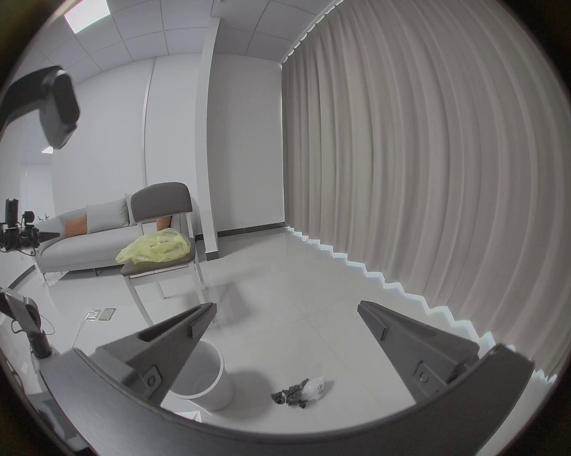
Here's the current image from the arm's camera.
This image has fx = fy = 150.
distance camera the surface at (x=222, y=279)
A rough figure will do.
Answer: approx. 1.2 meters
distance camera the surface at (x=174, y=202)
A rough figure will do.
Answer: approx. 0.8 meters
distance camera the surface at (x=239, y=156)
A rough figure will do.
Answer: approx. 2.1 meters
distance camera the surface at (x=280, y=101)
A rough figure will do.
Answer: approx. 2.1 meters
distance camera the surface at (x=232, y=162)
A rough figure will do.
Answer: approx. 2.1 meters
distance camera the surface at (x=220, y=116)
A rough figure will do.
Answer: approx. 1.8 meters
